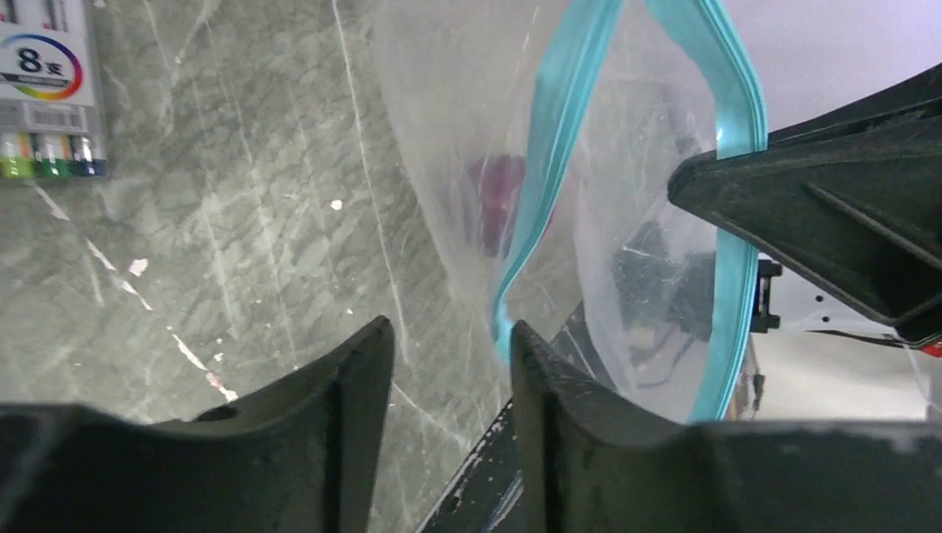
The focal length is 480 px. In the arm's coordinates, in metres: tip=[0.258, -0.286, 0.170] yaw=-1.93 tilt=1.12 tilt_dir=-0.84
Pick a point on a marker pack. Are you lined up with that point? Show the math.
Marker pack: pixel (50, 89)
Going straight down, the gripper lands at: (257, 307)
Offset right in the image ~ -0.092 m
Offset up in the image ~ 0.091 m
Image right, in the arm's axes = (cos(yaw), sin(yaw)) = (cos(-1.93), sin(-1.93)) = (-0.352, -0.936)
Image up, in the arm's axes = (-sin(yaw), cos(yaw)) = (0.936, -0.352)
Move = offset right * image right + offset up * image up = -0.092 * (-0.352, -0.936) + 0.091 * (0.936, -0.352) = (0.118, 0.054) m
Target = tip + move = (0.258, -0.286) + (0.118, 0.054) = (0.376, -0.232) m
Distance to move = sqrt(0.118**2 + 0.054**2) = 0.130 m
Lined up (within 0.02 m)? 0.130 >= 0.02, so no
